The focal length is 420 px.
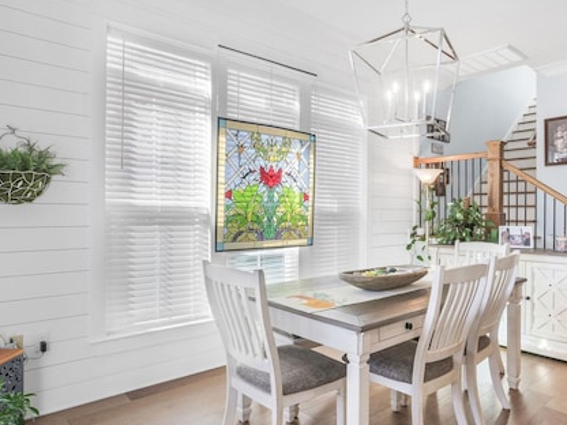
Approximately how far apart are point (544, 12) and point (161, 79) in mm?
3131

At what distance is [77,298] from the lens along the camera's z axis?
262 cm

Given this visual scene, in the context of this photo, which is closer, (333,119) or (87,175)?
(87,175)

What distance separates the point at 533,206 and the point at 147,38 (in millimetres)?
5136

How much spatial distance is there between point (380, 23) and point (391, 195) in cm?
178

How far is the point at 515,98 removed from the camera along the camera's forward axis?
20.3ft

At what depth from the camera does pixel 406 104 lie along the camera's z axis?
7.28 feet

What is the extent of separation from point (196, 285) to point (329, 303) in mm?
1390

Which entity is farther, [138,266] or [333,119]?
[333,119]

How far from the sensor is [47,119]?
8.27ft

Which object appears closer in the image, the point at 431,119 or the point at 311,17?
the point at 431,119

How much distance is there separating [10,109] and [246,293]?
1767mm

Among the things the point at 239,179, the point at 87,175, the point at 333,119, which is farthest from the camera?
the point at 333,119

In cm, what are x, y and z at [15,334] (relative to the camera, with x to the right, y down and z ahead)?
(-153, 70, 241)

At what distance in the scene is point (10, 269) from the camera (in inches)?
94.4

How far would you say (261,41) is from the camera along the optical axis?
3.51 metres

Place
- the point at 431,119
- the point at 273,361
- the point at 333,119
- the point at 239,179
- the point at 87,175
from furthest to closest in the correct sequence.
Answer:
the point at 333,119, the point at 239,179, the point at 87,175, the point at 431,119, the point at 273,361

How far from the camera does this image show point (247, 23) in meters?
3.41

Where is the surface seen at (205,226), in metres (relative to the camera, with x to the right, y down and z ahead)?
(-0.59, 0.11, 3.18)

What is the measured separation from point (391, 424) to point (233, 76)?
2676 millimetres

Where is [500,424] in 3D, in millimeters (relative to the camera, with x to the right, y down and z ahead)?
(1248, 1217, 2384)

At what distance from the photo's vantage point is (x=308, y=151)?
379cm

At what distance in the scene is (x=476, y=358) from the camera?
91.5 inches
